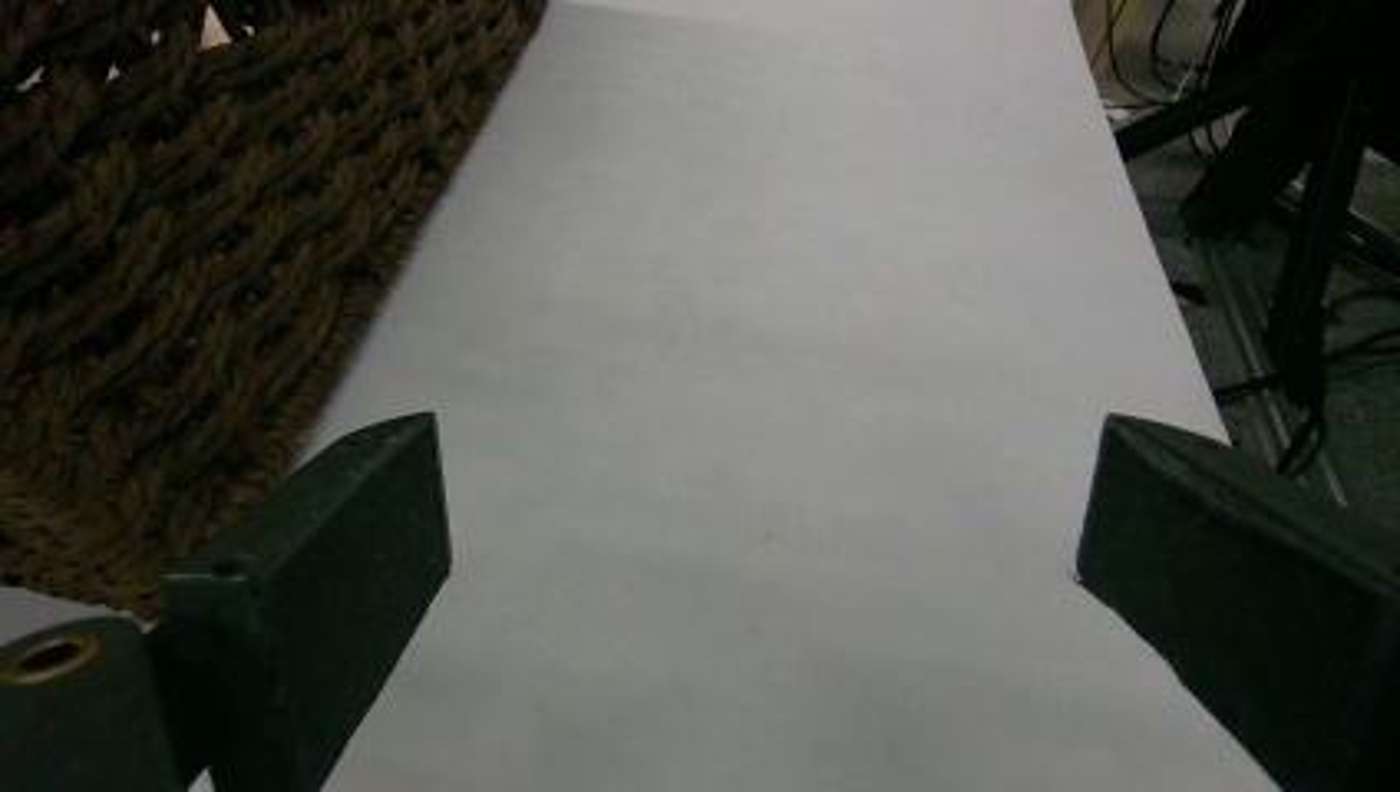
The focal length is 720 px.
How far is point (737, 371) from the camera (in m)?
0.176
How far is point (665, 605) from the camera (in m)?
0.139
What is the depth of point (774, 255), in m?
0.202
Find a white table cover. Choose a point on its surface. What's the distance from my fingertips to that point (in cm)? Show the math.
Where the fingertips would meet: at (755, 437), depth ≈ 11.2 cm
White table cover: at (777, 331), depth ≈ 18.5 cm
Ahead = object depth - fingertip depth = 18.5 - 11.2 = 7.3 cm
Right of the fingertips ≈ 1.1 cm
Down from the fingertips ≈ -2.3 cm
Straight-line distance = √(ahead² + right² + down²) = √(7.3² + 1.1² + (-2.3)²) = 7.7 cm
